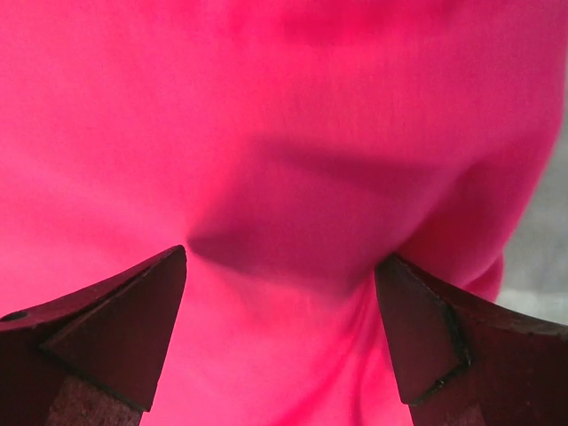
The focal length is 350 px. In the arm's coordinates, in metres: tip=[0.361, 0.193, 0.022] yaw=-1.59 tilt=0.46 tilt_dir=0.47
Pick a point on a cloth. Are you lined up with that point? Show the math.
Cloth: at (300, 141)
Where the gripper would land: (278, 254)
Gap right in the image ≈ 0.009 m
Gap up in the image ≈ 0.050 m
Image right, in the arm's axes = (cos(yaw), sin(yaw)) = (cos(-1.59), sin(-1.59)) = (-0.019, -1.000)
Image up, in the arm's axes = (-sin(yaw), cos(yaw)) = (1.000, -0.019)
Move = gap right × image right + gap up × image up = 0.009 × (-0.019, -1.000) + 0.050 × (1.000, -0.019) = (0.050, -0.010) m
Target = tip + move = (0.361, 0.193) + (0.050, -0.010) = (0.411, 0.183) m
Length of the move = √(0.050² + (-0.010)²) = 0.051 m
Lined up (within 0.02 m)? 0.051 ≥ 0.02, so no
